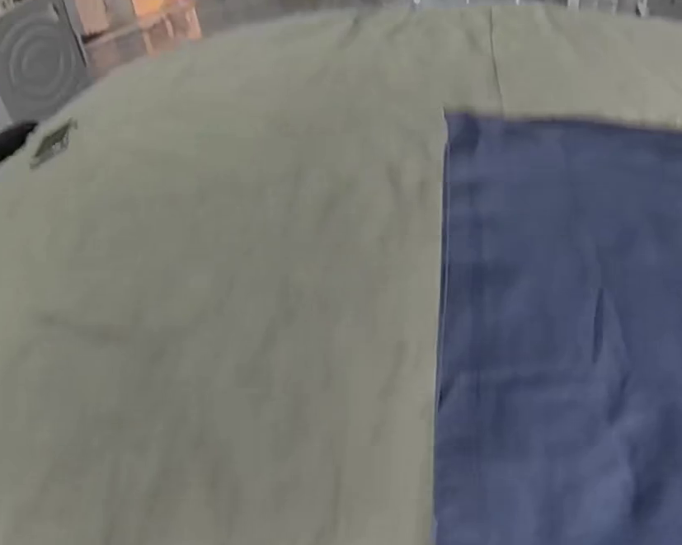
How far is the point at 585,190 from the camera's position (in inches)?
12.21

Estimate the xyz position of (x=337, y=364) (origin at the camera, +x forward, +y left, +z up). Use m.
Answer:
(0.238, 0.002, -0.046)

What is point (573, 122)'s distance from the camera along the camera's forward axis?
0.395m

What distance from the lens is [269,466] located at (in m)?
0.205

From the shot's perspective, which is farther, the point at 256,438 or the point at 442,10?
the point at 442,10

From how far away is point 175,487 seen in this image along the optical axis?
0.683ft

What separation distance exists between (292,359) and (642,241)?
0.230 metres

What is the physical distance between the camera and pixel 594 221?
0.283 metres

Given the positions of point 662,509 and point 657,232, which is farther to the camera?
point 657,232

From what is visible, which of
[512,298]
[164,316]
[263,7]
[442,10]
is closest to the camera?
[512,298]

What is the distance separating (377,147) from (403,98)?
4.38 inches

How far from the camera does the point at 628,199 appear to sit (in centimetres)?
29.7

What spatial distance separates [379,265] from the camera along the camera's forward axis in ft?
0.942

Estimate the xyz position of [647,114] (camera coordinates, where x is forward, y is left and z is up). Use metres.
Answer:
(0.404, -0.295, 0.184)

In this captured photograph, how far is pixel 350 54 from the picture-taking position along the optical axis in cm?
64.4

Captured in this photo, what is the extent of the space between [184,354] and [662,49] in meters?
0.776

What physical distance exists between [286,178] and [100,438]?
0.788ft

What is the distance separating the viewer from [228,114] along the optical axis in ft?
1.801

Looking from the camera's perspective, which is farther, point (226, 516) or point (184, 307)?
point (184, 307)

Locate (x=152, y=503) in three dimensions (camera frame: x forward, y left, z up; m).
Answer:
(0.204, 0.099, -0.104)

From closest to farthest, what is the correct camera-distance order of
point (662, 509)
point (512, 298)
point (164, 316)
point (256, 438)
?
point (662, 509), point (256, 438), point (512, 298), point (164, 316)

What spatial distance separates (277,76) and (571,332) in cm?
54.4

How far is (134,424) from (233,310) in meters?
0.088
